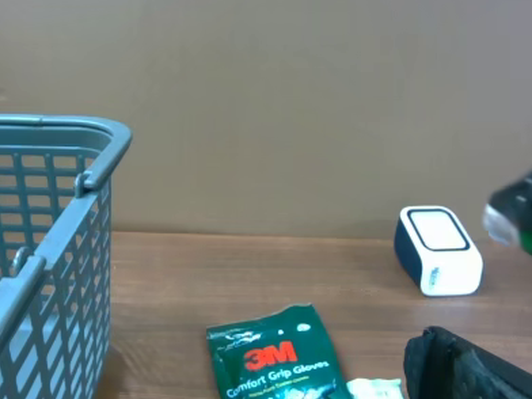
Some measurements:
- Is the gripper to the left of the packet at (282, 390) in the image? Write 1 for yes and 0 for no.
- 1
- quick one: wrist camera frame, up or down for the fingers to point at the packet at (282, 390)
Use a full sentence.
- To face the packet at (282, 390) head-on, the arm should shift in its camera frame down.
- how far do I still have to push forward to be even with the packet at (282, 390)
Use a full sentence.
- The along-axis distance from the fingertips to the packet at (282, 390) works out to 24.1 cm.
